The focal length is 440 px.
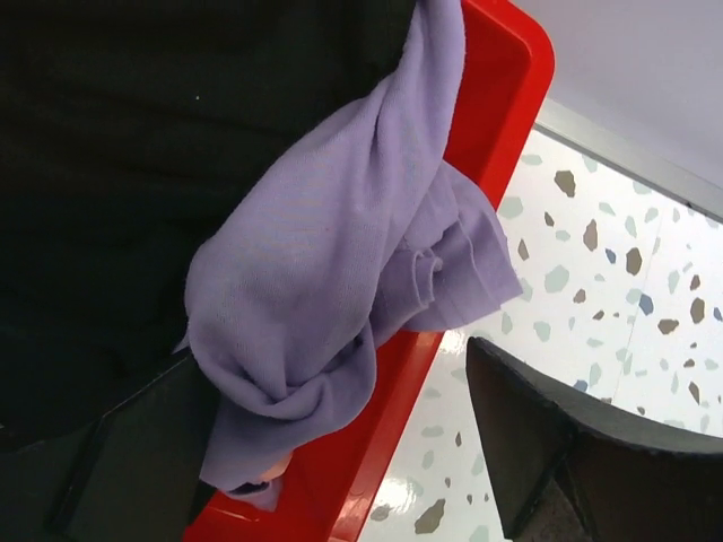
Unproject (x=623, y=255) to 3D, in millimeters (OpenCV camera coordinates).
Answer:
(176, -13, 303)

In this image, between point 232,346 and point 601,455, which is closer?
point 601,455

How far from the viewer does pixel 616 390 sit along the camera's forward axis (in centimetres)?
30.2

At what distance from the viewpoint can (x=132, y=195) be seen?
0.117 m

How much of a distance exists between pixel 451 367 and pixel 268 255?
18.5 centimetres

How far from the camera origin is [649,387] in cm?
31.0

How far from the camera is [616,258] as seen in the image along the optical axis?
30.1 centimetres

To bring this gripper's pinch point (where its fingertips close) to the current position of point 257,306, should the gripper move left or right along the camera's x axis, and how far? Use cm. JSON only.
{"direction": "left", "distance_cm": 1.9}

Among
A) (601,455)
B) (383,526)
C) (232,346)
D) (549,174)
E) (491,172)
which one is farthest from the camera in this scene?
(549,174)

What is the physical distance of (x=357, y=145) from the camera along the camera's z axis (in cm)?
12.1

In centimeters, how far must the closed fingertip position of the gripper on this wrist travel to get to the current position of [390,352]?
3.8

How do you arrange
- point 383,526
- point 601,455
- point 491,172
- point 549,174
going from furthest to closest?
point 549,174, point 383,526, point 491,172, point 601,455

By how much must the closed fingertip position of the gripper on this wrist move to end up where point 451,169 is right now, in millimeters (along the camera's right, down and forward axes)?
(40, -65, 21)

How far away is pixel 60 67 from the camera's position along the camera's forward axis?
10.3 centimetres

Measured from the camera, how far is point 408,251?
0.470ft

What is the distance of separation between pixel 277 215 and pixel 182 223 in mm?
35

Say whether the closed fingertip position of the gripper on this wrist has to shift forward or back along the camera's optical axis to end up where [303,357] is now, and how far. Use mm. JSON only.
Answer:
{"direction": "back", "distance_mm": 33}

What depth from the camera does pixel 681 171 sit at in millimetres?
317

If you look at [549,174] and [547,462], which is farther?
[549,174]

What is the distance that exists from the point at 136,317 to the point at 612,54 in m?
0.271

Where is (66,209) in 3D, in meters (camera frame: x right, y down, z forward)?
(-0.077, -0.017, 0.111)

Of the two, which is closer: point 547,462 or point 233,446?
point 547,462

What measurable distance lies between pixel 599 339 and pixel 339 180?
0.254 meters

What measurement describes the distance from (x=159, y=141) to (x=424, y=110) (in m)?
0.076

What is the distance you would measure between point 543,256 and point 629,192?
0.085 m

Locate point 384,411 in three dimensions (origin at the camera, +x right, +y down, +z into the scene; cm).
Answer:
(0.6, 5.4, 17.4)

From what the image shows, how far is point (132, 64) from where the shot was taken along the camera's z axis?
0.359ft
